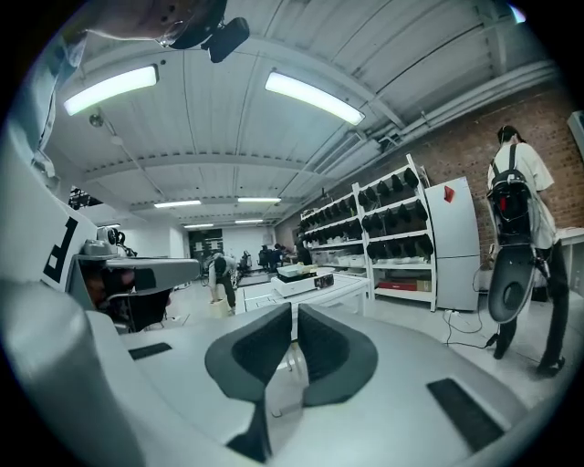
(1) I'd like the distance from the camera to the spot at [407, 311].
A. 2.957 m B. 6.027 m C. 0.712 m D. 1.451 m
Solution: D. 1.451 m
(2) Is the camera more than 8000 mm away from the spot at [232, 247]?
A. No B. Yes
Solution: A. No
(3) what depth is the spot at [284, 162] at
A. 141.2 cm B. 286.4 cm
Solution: B. 286.4 cm
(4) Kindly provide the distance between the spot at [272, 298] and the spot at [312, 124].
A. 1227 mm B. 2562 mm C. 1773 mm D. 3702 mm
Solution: B. 2562 mm
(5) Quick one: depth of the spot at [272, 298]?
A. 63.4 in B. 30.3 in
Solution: B. 30.3 in
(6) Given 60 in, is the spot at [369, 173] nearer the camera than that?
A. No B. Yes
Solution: A. No
